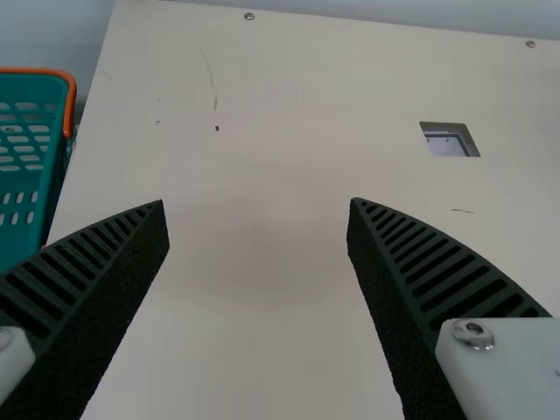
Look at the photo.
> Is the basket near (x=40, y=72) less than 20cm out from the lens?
no
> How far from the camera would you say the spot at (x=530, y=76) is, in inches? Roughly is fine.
19in
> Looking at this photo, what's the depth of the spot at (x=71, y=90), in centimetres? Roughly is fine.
38cm
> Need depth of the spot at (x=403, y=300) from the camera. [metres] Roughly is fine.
0.08m
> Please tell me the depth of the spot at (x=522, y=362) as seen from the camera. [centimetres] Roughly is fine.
6cm
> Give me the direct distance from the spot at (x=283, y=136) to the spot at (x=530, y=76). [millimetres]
402mm
